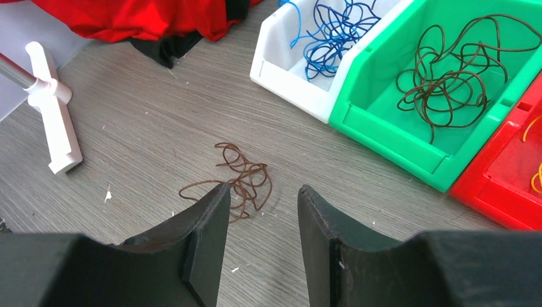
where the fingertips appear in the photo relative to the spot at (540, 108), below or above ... Below.
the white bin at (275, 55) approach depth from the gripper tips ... 9 in.
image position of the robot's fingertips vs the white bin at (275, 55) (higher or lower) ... Lower.
